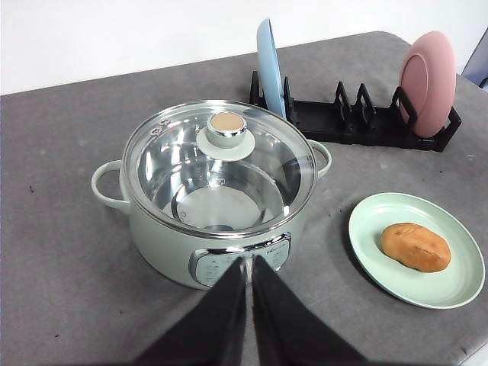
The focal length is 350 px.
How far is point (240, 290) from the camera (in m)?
0.100
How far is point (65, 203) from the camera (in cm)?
53.9
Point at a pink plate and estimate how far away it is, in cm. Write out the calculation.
Pixel: (428, 85)
Edges: (424, 137), (430, 32)
Apparent span = √((430 − 424)² + (137 − 32)²) = 105 px
True span ≈ 19.2 cm
Depth = focal length × true span ÷ apparent span = 350 × 19.2 ÷ 105 = 64.0 cm
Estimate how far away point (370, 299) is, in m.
0.480
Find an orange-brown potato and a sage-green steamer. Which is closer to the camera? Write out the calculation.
Orange-brown potato: at (415, 245), depth ≈ 49.3 cm
Sage-green steamer: at (161, 237), depth ≈ 38.3 cm
Depths: 38.3 < 49.3
Closer to the camera: sage-green steamer
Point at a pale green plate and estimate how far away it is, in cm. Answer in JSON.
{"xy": [457, 283], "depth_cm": 50.7}
